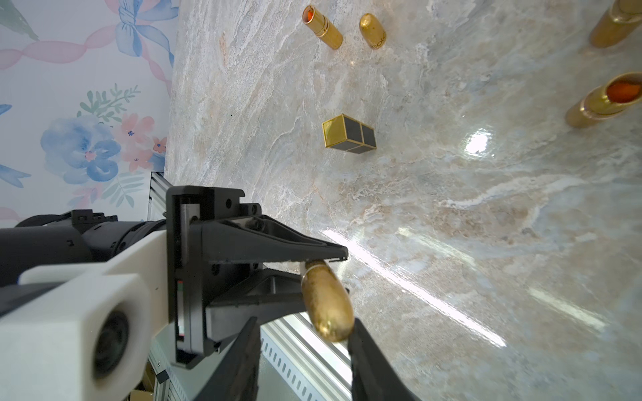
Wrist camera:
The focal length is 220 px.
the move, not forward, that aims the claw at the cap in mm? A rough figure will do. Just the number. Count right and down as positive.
(7, -13)

